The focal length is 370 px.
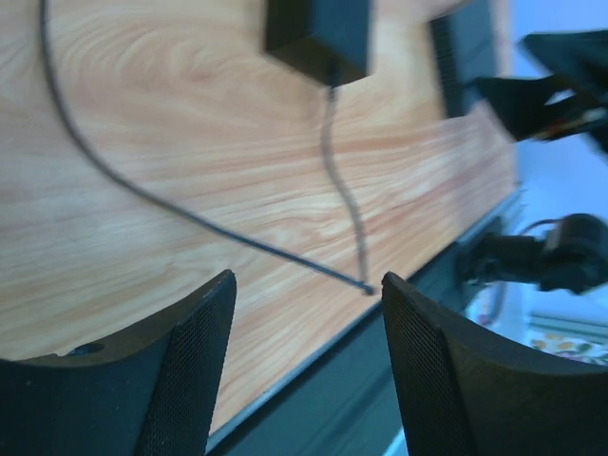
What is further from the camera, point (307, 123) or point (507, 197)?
point (507, 197)

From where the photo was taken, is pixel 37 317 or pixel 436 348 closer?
pixel 436 348

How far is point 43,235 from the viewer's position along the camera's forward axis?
0.13 meters

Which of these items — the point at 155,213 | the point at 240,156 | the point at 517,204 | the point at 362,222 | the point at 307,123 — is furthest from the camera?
the point at 517,204

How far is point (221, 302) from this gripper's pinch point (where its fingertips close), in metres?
0.04

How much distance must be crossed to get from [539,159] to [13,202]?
2.607ft

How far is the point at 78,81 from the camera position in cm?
13.4

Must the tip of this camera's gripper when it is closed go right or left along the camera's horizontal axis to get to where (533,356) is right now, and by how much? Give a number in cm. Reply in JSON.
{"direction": "right", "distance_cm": 4.4}

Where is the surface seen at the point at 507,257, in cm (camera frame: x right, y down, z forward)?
(24.6, 3.4, 45.9)

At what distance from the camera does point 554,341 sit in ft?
2.59

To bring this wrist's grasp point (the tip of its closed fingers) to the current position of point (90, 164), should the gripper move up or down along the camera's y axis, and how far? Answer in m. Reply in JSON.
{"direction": "up", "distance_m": 0.045}

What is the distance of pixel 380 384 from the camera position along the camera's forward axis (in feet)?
1.01

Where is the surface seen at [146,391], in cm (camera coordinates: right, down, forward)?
(-3.1, 3.0, 6.9)

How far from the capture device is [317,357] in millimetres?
247

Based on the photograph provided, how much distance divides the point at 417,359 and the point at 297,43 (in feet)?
0.53

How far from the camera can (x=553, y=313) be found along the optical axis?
0.78 metres

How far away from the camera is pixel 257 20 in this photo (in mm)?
197

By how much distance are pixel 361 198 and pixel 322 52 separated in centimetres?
11.6

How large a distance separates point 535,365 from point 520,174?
777mm

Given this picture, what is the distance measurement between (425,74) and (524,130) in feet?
0.42

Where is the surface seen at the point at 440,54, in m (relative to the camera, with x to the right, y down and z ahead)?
(0.130, -0.176, 0.368)

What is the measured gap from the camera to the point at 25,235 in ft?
0.41

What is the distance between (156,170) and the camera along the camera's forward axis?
15.8 centimetres

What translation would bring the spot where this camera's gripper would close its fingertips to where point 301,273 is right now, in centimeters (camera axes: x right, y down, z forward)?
(-0.4, 0.6, 8.3)

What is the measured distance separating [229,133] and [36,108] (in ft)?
0.27

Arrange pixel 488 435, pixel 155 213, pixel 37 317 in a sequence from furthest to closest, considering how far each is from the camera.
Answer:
pixel 155 213
pixel 37 317
pixel 488 435

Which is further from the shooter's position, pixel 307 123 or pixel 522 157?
pixel 522 157
